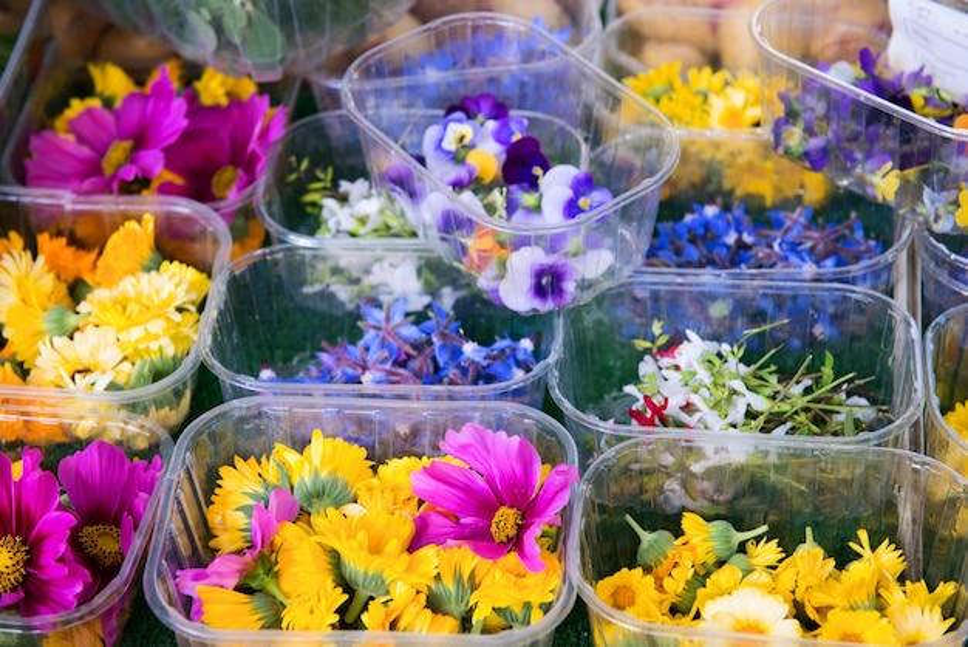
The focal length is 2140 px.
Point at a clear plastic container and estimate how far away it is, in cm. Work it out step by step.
Position in the image: (726, 321)
Endpoints: (562, 352), (917, 349)
Apparent size = √((917 - 562)² + (352 - 349)²) = 355 px
Real size ≈ 13.9 cm
Distance from the camera = focal length · real size / apparent size = 2140 · 13.9 / 355 = 83.8 cm
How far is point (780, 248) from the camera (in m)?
0.87
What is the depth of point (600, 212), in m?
0.79
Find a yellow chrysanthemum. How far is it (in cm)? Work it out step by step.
Position in the image: (147, 313)
Endpoints: (79, 305), (197, 319)
Apparent size = √((197 - 79)² + (319 - 305)²) = 119 px
Real size ≈ 4.6 cm
Distance from the camera = focal length · real size / apparent size = 2140 · 4.6 / 119 = 82.7 cm
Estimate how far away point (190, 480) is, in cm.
75.5
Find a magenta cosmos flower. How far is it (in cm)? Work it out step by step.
Position in the image: (490, 496)
Endpoints: (413, 491), (566, 500)
Apparent size = √((566 - 413)² + (500 - 491)²) = 153 px
Real size ≈ 5.2 cm
Distance from the camera = focal length · real size / apparent size = 2140 · 5.2 / 153 = 72.7 cm
